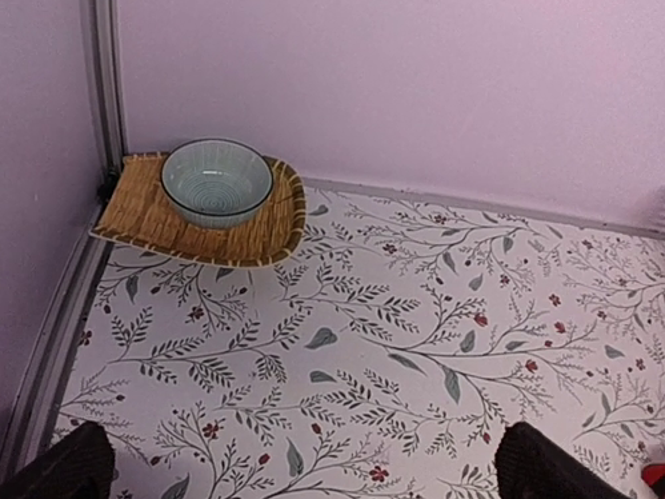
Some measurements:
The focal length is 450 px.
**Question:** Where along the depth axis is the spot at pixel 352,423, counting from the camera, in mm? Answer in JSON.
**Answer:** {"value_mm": 363}

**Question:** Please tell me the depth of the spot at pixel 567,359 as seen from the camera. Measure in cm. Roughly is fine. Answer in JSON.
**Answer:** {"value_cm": 45}

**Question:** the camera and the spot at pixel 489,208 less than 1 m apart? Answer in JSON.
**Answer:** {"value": true}

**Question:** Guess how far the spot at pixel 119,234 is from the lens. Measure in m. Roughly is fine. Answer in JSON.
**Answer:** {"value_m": 0.41}

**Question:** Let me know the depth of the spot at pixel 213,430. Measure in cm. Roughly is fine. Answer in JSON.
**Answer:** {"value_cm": 34}

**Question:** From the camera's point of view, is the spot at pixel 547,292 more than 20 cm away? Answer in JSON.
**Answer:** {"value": true}

